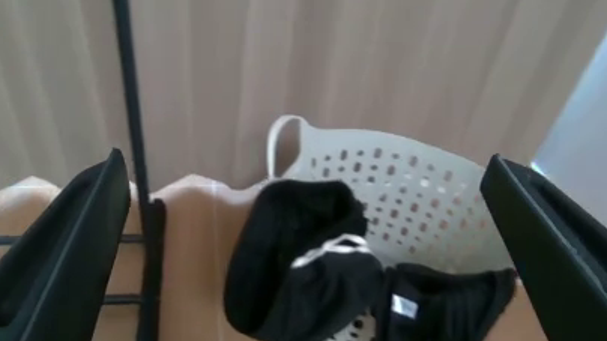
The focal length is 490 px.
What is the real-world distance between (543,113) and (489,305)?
2.468ft

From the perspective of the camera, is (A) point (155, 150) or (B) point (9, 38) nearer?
(B) point (9, 38)

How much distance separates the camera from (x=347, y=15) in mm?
1000

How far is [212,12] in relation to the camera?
3.214ft

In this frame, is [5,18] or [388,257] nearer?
[5,18]

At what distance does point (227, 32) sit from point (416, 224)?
559mm

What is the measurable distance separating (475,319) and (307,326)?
0.728ft

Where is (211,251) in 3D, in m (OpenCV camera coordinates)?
(-0.213, 0.189, 1.118)

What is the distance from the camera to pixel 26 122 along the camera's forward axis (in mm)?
1054

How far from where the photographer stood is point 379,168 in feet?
3.32

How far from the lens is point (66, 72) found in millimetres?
1005

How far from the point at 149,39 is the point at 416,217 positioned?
25.81 inches

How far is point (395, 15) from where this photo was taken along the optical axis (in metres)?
1.03

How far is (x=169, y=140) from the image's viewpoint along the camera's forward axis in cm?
113.4

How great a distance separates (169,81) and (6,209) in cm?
51.3

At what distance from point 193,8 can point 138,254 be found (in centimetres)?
54.5

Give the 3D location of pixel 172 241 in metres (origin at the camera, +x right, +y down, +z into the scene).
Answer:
(-0.308, 0.166, 1.126)

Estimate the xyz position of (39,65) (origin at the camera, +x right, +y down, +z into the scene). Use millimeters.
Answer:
(-527, -211, 955)

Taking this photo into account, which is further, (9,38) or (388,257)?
(388,257)

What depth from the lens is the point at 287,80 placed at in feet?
3.62

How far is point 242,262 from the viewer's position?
0.69 meters
